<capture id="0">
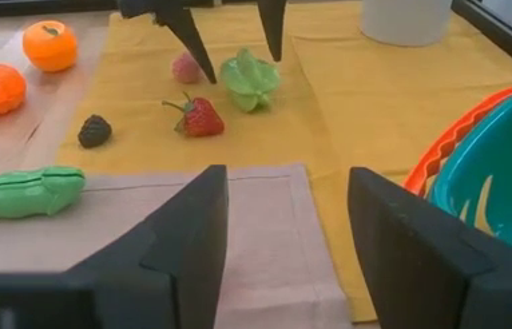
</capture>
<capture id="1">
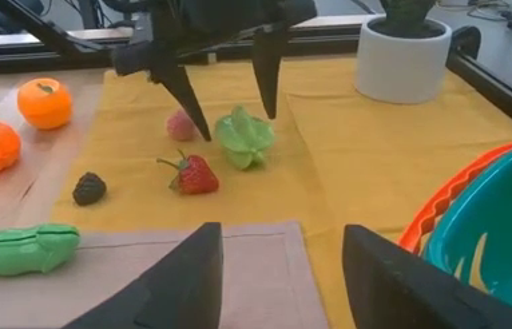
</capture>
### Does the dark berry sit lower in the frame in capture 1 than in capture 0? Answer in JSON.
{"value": "yes"}

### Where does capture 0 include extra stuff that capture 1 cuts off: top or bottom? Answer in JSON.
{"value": "bottom"}

